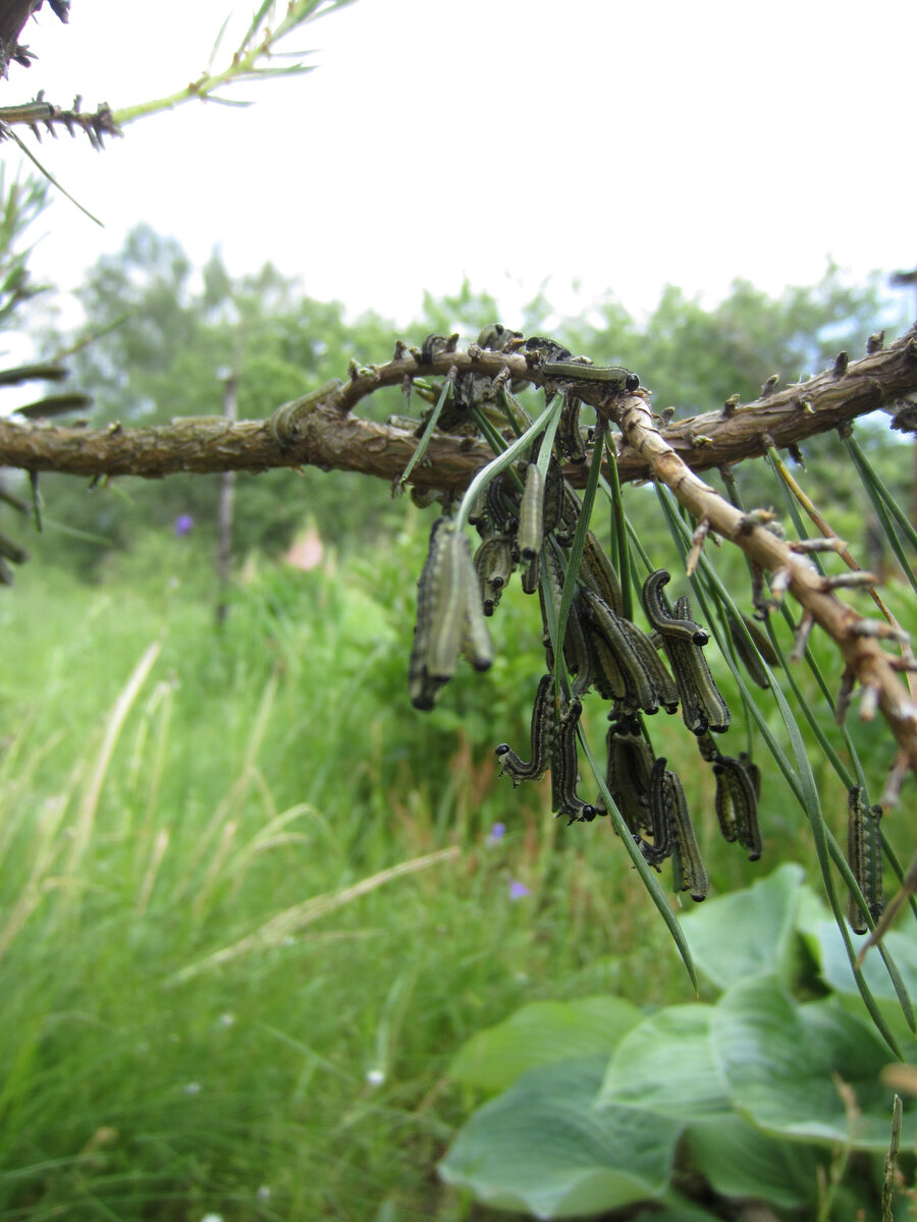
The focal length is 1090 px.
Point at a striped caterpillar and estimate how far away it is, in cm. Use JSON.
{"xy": [863, 857], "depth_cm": 17.3}
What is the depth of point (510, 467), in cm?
20.0
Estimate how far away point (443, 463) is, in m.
0.24
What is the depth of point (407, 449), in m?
0.24
